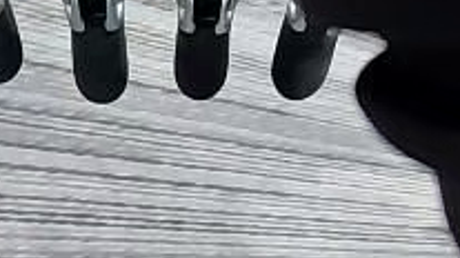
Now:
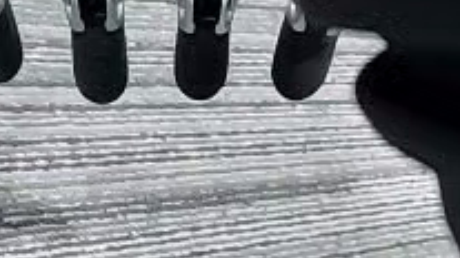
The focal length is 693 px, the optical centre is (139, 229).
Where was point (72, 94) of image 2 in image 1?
[4, 151]
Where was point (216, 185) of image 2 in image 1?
[127, 253]
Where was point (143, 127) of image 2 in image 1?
[67, 191]
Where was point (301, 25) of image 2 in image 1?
on the gripper
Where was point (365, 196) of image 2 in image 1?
out of view
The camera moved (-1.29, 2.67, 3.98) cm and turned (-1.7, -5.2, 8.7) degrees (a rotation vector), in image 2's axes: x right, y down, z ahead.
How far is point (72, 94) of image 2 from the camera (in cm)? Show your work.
Same point in image 1: (4, 151)
Lens distortion: small
Without the rotation = (4, 151) rotated by (1.7, 5.2, -8.7) degrees = (56, 148)
Shift in y = 148 - 94 = 54 px
Pixels from centre = 148 - 229 = -81 px
Depth = (focal length * move down - pixels from centre * move ahead) / shift = (693 * 2.67 - (-81) * 3.98) / 54 = (1850.31 - (-322.38)) / 54 = 2172.69 / 54 = 40.2 cm
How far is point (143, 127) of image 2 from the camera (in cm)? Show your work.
Same point in image 1: (67, 191)
Lens distortion: small
Without the rotation = (67, 191) rotated by (1.7, 5.2, -8.7) degrees = (123, 177)
Shift in y = 177 - 127 = 50 px
Pixels from centre = 177 - 229 = -52 px
Depth = (focal length * move down - pixels from centre * move ahead) / shift = (693 * 2.67 - (-52) * 3.98) / 50 = (1850.31 - (-206.96)) / 50 = 2057.27 / 50 = 41.1 cm
